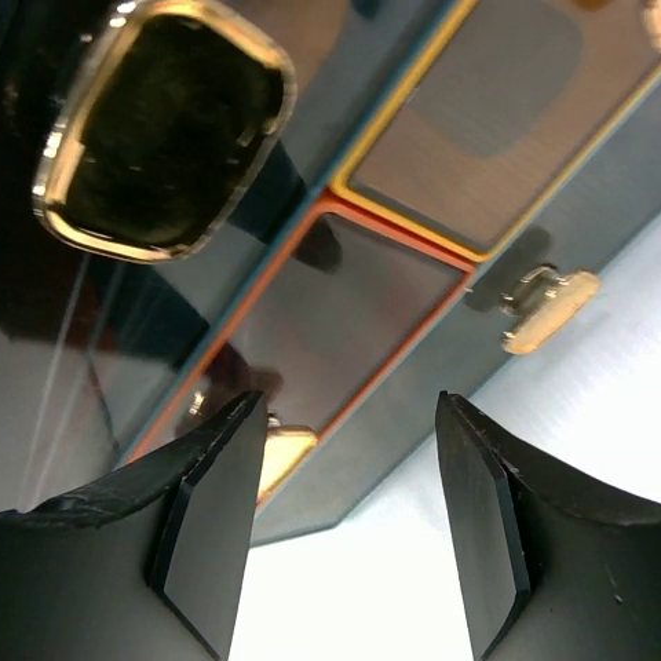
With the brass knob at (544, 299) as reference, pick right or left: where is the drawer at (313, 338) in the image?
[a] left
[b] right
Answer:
a
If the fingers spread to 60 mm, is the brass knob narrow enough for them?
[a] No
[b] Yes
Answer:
b
